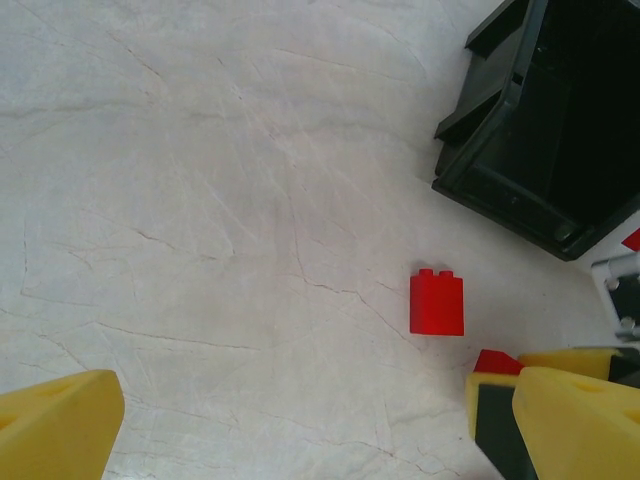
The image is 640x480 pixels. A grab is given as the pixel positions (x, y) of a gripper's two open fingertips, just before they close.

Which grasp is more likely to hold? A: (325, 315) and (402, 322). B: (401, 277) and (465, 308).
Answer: B

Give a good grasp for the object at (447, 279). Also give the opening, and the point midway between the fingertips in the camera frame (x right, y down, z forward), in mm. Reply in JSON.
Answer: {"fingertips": [[397, 300], [465, 304]], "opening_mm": 53, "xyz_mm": [80, 41, 266]}

